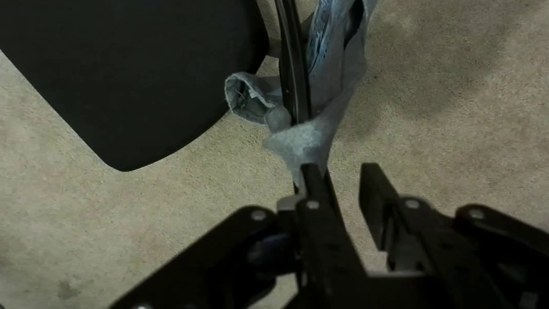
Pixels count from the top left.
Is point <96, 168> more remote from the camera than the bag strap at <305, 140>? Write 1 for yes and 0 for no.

1

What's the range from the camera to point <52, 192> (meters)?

1.49 metres

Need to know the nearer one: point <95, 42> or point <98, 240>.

point <95, 42>

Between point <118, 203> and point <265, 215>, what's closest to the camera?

point <265, 215>

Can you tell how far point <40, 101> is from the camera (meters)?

1.29 metres

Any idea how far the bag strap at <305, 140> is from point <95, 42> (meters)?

0.55 metres

